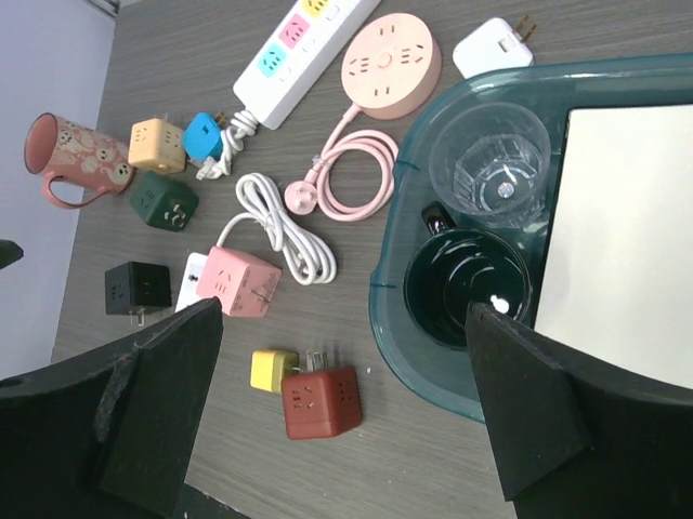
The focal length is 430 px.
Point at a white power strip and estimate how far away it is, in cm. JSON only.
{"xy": [311, 35], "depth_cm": 47.5}
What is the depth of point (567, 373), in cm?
8.2
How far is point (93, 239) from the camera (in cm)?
68.8
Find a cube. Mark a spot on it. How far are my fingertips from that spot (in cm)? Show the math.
Where the fingertips would meet: pixel (340, 310), depth ~ 14.9 cm
Cube: pixel (157, 150), depth ~ 55.9 cm
Forward = object depth - fingertip depth = 55.9 - 14.9 = 41.0 cm
Right of the fingertips ~ -25.0 cm
Down from the fingertips ~ -16.2 cm
Total distance = sqrt(forward**2 + right**2 + down**2) = sqrt(41.0**2 + (-25.0)**2 + (-16.2)**2) = 50.7 cm
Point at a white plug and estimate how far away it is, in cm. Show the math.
Position in the image: (494, 48)
Opposite edges: (453, 54), (527, 38)
Apparent size = sqrt((527 - 453)**2 + (54 - 38)**2) = 76 px
True size ~ 6.7 cm
Depth = focal length * true size / apparent size = 430 * 6.7 / 76 = 37.9 cm
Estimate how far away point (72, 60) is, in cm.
75.0
